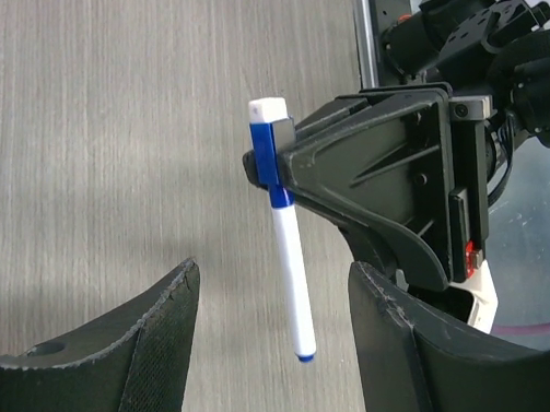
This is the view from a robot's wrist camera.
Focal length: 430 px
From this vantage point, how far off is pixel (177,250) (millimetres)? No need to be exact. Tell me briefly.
It's 334 millimetres away.
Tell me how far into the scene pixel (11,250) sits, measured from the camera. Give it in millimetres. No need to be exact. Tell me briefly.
275 millimetres, roughly.
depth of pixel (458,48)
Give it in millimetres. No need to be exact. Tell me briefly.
Roughly 287 millimetres.
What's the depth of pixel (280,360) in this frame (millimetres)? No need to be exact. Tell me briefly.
Looks like 363 millimetres.
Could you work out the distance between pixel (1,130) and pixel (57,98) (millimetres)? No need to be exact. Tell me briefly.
About 43 millimetres apart.
